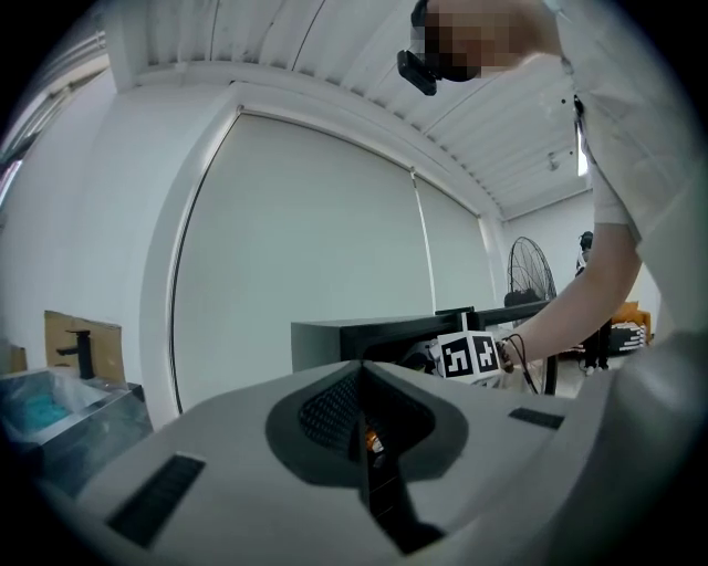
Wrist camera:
In camera coordinates, the fridge at x=354, y=336 has a depth of 0.7 ft.
Measured from the camera, the spot at pixel x=469, y=280 sits behind the spot at pixel x=375, y=163 by 1.5 ft.
From where the picture was taken, the spot at pixel x=464, y=153 is about 5.4 ft away.
In this image, the depth of the spot at pixel x=245, y=166 is roughly 2.7 ft.
Along the camera's viewing axis, the spot at pixel x=446, y=164 is 5.7 ft out.
The spot at pixel x=249, y=149 has a depth from the camera of 2.8 ft.
The distance between the lens and the spot at pixel x=404, y=302 is 4.1 ft.
